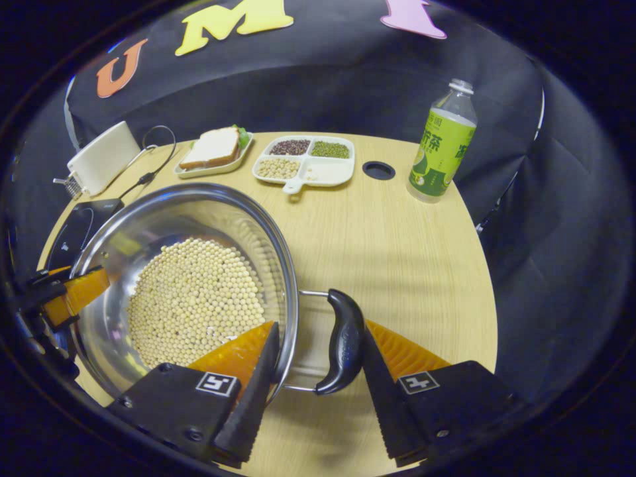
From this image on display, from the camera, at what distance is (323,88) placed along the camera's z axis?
419 millimetres

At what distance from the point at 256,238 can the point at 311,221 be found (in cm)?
10.1

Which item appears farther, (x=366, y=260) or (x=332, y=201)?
(x=332, y=201)

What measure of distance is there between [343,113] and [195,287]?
0.56 metres

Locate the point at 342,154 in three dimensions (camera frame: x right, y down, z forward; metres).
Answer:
(0.043, -0.167, 0.346)

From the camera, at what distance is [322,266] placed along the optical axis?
22.9 cm

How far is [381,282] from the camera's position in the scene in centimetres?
21.5

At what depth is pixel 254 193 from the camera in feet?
1.02

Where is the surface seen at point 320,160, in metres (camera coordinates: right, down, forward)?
(0.005, -0.145, 0.329)

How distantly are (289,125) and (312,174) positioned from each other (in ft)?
1.10

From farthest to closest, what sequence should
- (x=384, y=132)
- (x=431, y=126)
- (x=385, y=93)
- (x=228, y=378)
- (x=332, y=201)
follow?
(x=384, y=132)
(x=385, y=93)
(x=332, y=201)
(x=431, y=126)
(x=228, y=378)

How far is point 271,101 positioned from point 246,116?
3.66 inches

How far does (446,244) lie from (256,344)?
9.93 inches

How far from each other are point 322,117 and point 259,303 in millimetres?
545

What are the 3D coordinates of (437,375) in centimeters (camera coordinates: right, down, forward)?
(5.0, 6.4, 6.0)

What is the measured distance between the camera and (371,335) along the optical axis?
0.11 metres

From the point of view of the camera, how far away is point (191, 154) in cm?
33.1

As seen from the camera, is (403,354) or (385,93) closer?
(403,354)

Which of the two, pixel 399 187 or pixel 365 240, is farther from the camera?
pixel 399 187

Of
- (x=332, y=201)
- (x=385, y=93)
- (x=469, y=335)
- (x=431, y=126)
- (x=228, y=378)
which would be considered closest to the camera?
(x=228, y=378)

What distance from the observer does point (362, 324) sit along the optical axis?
0.12 metres

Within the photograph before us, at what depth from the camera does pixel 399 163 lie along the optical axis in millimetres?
355

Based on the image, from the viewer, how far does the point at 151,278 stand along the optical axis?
20.0 cm
